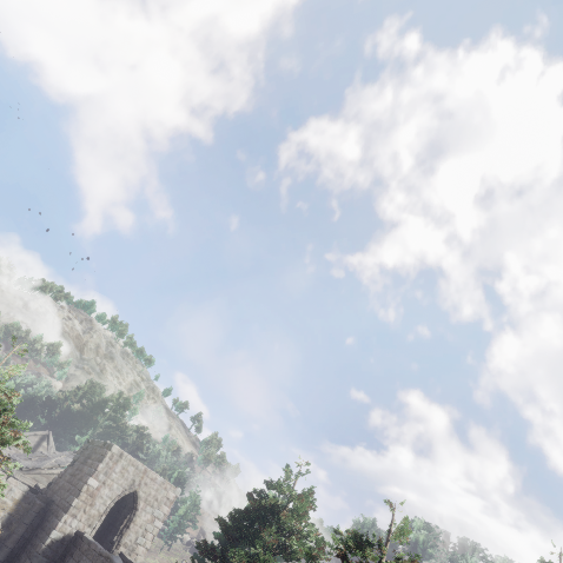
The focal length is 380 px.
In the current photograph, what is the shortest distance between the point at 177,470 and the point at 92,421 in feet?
66.3

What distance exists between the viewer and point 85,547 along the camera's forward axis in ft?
59.1

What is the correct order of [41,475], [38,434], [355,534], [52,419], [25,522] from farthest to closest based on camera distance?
[52,419] → [38,434] → [41,475] → [25,522] → [355,534]

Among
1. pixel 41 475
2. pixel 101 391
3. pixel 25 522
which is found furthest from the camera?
pixel 101 391

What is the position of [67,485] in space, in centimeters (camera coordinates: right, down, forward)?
(-1324, 1267, 2163)

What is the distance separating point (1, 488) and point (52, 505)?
14.2 meters

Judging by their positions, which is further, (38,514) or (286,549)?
(38,514)

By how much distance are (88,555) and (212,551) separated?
721 cm

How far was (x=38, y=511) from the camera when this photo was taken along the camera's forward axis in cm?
2038

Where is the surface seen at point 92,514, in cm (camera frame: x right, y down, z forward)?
(-1100, 1353, 2031)

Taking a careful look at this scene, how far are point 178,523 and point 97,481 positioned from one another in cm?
4091

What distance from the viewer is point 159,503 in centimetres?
2321

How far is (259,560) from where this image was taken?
1549 centimetres

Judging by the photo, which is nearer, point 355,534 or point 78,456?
point 355,534

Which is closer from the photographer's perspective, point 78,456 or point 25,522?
point 25,522

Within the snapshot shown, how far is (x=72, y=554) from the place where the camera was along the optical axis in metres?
18.2

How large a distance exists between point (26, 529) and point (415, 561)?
72.2ft

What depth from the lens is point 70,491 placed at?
20.9 metres

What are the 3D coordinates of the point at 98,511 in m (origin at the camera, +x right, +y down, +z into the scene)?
(-10.77, 13.54, 20.56)

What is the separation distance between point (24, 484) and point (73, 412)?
125ft

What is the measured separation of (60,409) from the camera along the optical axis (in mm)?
52254

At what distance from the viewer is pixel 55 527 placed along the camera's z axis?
1889cm

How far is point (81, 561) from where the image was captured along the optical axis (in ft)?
57.0
